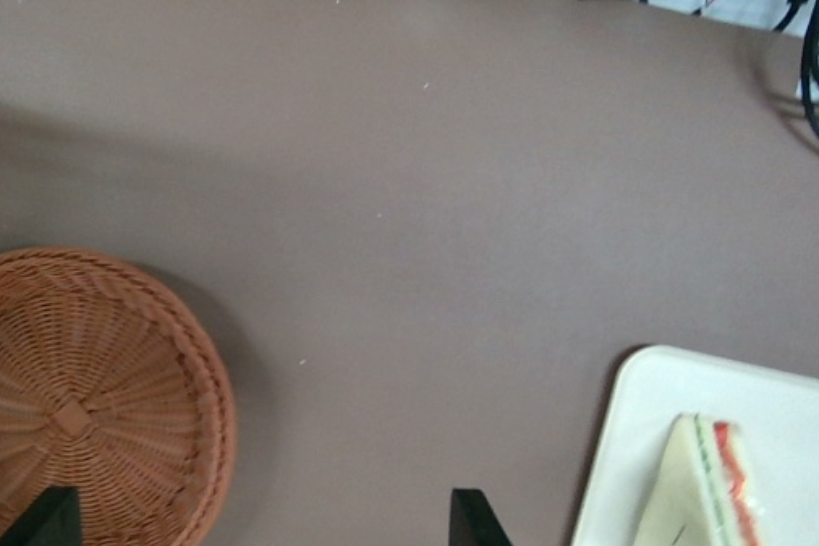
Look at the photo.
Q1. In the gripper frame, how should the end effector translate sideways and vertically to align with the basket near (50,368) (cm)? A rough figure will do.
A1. left 21; down 7

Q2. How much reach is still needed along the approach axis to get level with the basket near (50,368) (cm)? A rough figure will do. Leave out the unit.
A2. 37

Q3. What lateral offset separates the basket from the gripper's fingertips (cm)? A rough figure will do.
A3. left 21

